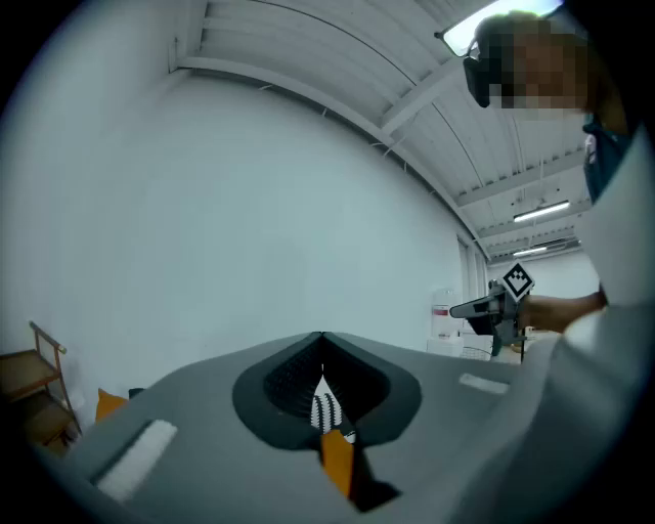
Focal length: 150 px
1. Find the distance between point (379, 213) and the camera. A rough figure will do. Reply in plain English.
I'd estimate 116 centimetres.
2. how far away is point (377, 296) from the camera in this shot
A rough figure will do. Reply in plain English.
Point (377, 296) sits about 101 centimetres away.
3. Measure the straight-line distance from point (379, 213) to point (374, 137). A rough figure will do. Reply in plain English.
Straight line: 85 centimetres.
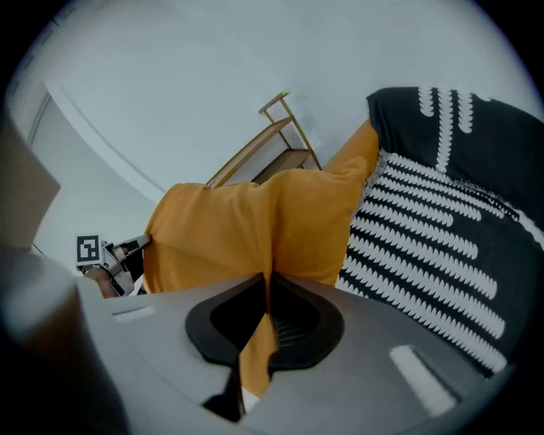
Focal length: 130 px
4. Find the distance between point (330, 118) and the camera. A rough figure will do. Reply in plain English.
I'd estimate 59 centimetres.
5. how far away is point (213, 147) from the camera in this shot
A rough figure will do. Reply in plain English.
Point (213, 147) sits about 72 centimetres away.
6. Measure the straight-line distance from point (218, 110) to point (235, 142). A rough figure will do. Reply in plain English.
Straight line: 23 centimetres.
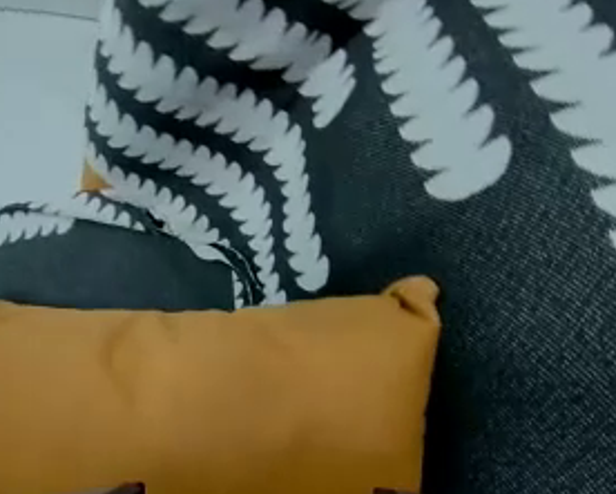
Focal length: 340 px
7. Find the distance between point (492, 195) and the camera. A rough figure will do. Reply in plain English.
I'd estimate 14 centimetres.
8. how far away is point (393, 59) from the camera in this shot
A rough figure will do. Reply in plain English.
Point (393, 59) sits about 20 centimetres away.
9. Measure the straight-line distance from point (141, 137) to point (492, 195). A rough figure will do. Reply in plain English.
Straight line: 26 centimetres.
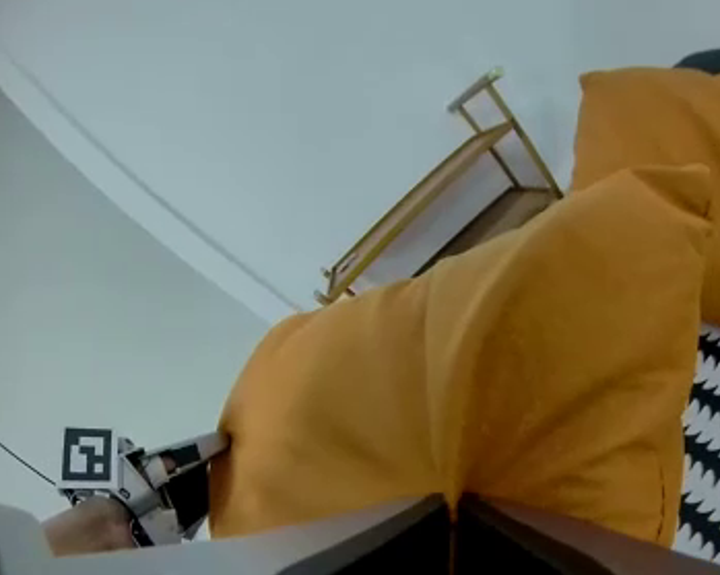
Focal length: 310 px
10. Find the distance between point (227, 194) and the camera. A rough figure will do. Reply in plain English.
I'd estimate 102 centimetres.
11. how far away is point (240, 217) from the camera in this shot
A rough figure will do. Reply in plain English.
Point (240, 217) sits about 104 centimetres away.
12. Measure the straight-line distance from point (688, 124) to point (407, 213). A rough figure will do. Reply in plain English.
Straight line: 58 centimetres.
